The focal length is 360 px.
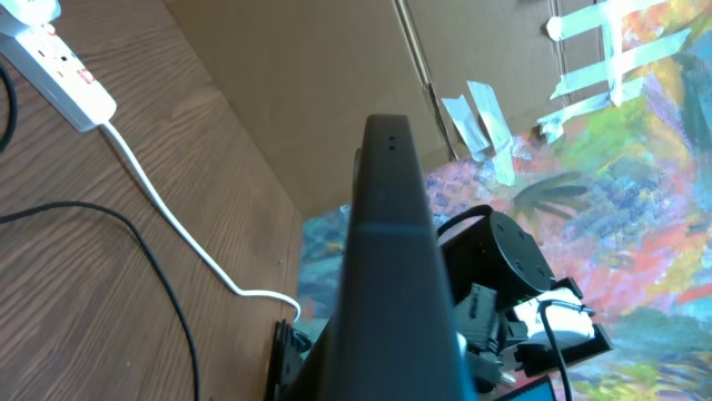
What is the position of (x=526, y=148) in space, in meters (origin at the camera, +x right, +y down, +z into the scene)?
(0.454, -0.140, 0.963)

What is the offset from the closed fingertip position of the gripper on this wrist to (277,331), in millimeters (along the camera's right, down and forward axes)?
(-138, 194, 537)

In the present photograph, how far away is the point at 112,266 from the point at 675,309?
1807 mm

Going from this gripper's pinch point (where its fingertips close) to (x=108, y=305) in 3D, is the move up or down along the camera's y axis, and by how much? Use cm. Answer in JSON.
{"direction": "down", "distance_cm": 7.0}

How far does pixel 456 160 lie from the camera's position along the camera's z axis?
95.7 centimetres

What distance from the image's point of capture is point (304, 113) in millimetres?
860

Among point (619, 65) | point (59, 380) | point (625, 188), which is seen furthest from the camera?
point (625, 188)

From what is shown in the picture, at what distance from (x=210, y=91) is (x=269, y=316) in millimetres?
485

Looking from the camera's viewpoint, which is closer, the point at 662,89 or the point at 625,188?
the point at 662,89

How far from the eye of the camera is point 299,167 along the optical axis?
3.070 ft

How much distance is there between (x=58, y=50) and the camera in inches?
15.24

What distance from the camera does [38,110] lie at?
1.203 feet

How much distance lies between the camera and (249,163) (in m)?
0.815

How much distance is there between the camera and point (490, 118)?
90.3cm

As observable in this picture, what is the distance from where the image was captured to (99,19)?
51.8cm

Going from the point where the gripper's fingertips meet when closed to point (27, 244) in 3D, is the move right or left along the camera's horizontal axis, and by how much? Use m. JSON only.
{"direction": "left", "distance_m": 0.282}

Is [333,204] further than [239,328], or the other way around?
[333,204]

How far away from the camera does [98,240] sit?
1.225 feet

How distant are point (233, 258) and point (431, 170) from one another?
1.892 ft

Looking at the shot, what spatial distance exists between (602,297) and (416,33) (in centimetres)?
117.5

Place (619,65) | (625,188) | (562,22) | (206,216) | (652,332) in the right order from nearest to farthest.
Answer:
(206,216)
(562,22)
(619,65)
(625,188)
(652,332)

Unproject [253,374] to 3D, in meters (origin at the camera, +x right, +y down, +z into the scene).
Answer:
(-0.153, 0.255, 0.530)

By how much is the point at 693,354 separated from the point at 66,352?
2138 mm

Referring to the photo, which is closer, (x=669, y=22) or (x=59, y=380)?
(x=59, y=380)

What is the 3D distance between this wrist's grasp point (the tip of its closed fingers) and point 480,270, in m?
0.147

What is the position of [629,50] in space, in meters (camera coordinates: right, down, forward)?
(0.641, -0.354, 0.842)

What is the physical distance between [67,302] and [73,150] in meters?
0.167
